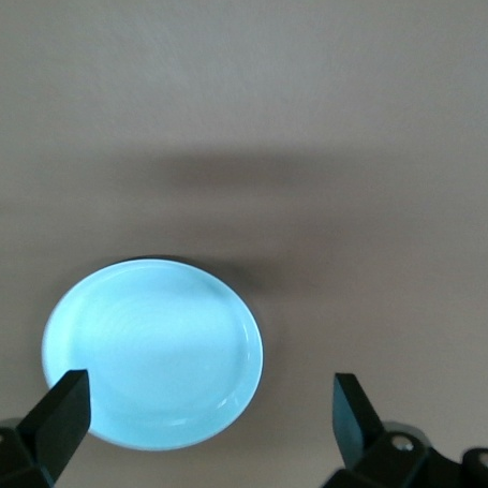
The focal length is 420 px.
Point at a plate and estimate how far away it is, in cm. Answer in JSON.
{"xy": [165, 338], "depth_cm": 36.8}
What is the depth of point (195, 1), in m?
0.297
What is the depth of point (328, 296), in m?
0.366
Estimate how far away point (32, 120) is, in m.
0.314
